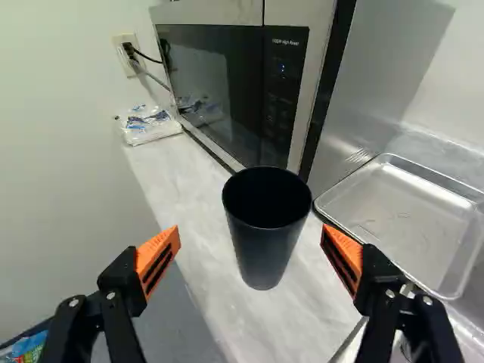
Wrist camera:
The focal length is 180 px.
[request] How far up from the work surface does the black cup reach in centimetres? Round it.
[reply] 17 centimetres
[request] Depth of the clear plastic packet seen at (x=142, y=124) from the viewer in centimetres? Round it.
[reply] 62 centimetres
